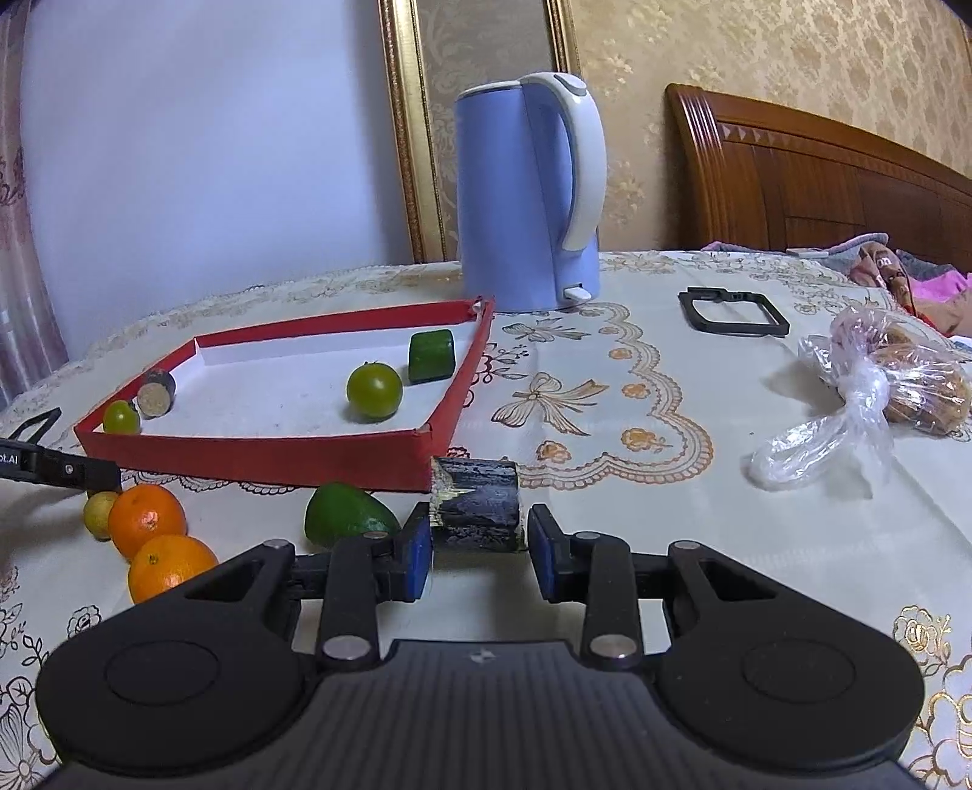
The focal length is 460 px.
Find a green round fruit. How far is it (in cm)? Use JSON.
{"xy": [372, 385], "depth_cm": 26.5}
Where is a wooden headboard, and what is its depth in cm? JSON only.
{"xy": [777, 177], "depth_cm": 84.4}
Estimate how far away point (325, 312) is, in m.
0.532
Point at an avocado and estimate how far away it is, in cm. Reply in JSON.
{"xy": [339, 508], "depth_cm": 15.5}
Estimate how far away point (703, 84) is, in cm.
82.5
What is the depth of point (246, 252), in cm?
99.1
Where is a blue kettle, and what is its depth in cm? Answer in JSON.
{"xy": [531, 157], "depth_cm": 37.1}
